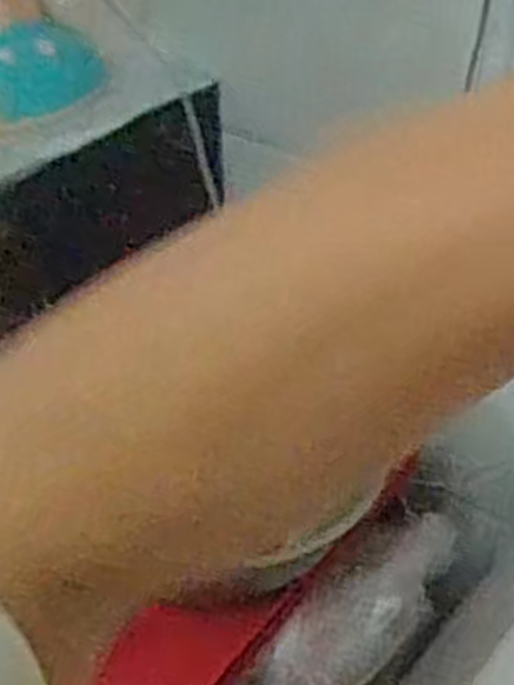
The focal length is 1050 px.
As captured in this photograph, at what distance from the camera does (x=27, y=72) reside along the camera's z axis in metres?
0.793

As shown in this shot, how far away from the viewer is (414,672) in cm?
65.2

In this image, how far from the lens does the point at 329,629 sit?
711mm

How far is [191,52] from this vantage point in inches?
35.90

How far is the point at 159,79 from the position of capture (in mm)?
891

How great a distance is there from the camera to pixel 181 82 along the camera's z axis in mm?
887

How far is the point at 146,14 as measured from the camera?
2.993 feet

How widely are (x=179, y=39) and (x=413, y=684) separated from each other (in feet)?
1.858

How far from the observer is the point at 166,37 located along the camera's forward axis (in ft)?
2.970

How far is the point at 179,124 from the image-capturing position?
87.8 cm

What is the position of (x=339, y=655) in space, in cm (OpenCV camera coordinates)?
(5.7, 21.5, 71.0)

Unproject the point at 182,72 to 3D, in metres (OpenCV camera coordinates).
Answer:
(-0.061, -0.228, 0.897)

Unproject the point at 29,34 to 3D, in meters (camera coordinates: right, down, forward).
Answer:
(-0.170, -0.232, 0.813)
